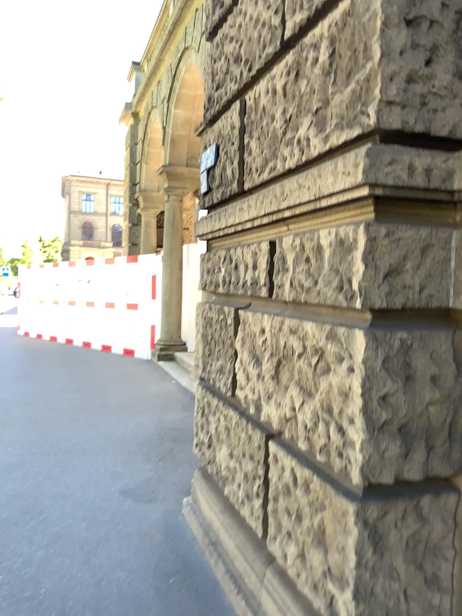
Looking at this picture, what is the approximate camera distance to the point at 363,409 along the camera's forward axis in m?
1.47

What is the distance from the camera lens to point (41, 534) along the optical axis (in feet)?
9.93

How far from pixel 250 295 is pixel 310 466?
0.85 meters

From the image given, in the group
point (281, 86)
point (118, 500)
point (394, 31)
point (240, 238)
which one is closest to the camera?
point (394, 31)

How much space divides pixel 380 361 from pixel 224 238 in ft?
4.41

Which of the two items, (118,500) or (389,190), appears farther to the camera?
(118,500)

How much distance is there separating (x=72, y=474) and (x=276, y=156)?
305cm

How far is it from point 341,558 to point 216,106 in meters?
2.34

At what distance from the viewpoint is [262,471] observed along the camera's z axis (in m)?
2.15

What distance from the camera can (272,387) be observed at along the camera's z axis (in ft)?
6.78

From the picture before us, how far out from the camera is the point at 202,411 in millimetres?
3150

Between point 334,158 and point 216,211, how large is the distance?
3.99 ft

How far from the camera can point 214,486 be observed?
2914 millimetres

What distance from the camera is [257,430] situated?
222 centimetres

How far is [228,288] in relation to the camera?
2596 mm

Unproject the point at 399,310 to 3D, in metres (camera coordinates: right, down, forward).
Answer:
(0.49, 0.01, 1.51)

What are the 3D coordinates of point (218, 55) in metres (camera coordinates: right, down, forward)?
(-0.07, -1.38, 2.82)

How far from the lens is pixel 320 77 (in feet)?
5.73

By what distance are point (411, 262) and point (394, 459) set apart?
0.58 metres

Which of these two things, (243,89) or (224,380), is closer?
(243,89)

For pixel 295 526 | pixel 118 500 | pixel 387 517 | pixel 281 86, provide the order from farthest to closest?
pixel 118 500 → pixel 281 86 → pixel 295 526 → pixel 387 517

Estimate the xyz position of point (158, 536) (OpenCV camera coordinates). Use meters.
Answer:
(-0.43, 1.34, 2.99)

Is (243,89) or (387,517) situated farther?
(243,89)
